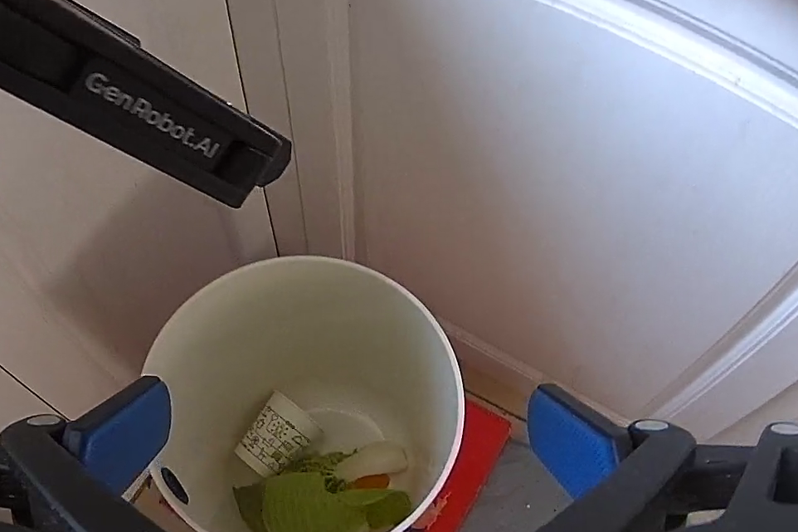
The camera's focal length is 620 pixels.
Question: If the cabinet door at (x=580, y=173) and the cabbage leaf at (x=306, y=510) are sorted by x with reverse=False, which ends up last, the cabbage leaf at (x=306, y=510) or the cabinet door at (x=580, y=173)?
Answer: the cabinet door

Question: Turned a quarter turn counterclockwise, would the cabinet door at (x=580, y=173) sit above the paper cup at (x=279, y=436) in the picture?
Answer: yes

Question: Does the left side of the frame lie nearer to the paper cup at (x=279, y=436) than the right side does?
Answer: yes

Question: Reading the picture upward from its lower edge, which comes last, the cabinet door at (x=580, y=173) or the cabbage leaf at (x=306, y=510)?
Answer: the cabinet door

